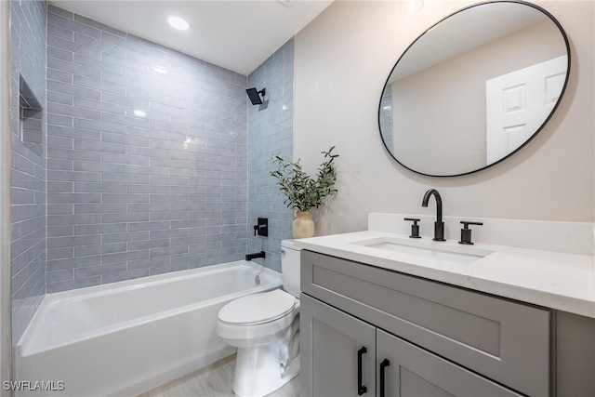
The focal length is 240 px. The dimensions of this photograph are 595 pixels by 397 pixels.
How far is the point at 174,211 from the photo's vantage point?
7.49 feet

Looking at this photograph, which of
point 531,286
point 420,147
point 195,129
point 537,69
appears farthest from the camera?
point 195,129

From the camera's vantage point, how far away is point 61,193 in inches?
70.9

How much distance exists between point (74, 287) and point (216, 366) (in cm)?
124

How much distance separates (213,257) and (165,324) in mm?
963

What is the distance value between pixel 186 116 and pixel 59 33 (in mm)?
987

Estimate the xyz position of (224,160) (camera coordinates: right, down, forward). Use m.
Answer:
(-0.78, -0.41, 2.59)

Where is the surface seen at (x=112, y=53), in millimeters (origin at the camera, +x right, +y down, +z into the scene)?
(-1535, -1200, 2002)

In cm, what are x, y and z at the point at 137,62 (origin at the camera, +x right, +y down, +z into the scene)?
(-140, -118, 211)

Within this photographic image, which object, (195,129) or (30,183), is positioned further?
(195,129)

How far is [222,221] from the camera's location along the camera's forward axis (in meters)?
2.57

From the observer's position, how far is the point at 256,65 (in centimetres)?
256

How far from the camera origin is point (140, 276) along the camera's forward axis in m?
2.12

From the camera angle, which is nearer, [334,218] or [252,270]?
[334,218]

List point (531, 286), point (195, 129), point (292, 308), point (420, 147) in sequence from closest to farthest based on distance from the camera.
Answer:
point (531, 286), point (420, 147), point (292, 308), point (195, 129)

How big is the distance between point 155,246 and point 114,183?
63 cm

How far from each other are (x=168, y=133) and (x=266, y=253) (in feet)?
4.83

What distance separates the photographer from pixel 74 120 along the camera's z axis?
1855 millimetres

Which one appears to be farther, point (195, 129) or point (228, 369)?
point (195, 129)

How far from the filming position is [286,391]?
58.0 inches

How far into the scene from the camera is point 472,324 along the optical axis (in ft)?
2.02

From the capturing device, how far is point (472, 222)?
1053 mm

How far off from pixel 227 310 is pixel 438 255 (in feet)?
4.10
